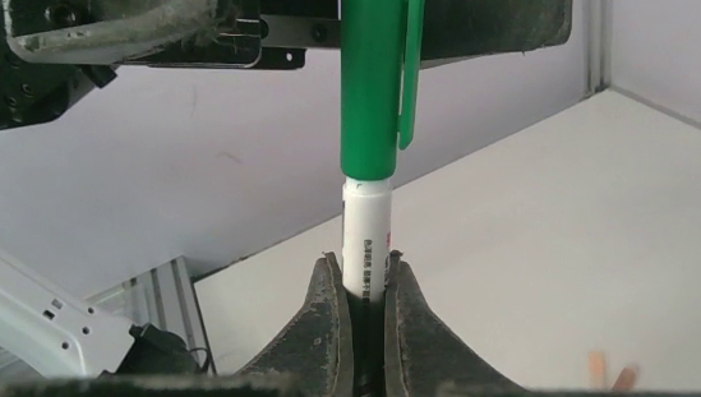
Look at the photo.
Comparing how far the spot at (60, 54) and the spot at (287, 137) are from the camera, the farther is the spot at (287, 137).
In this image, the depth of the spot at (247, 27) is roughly 14.7 cm.
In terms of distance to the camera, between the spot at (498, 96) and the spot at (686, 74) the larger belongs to the spot at (498, 96).
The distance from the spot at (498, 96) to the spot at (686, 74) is 26.4 cm.
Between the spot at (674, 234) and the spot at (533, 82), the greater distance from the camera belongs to the spot at (533, 82).
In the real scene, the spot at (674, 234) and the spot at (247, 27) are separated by 60.8 cm, point to point.
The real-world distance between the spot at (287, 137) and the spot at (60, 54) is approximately 65.7 cm.
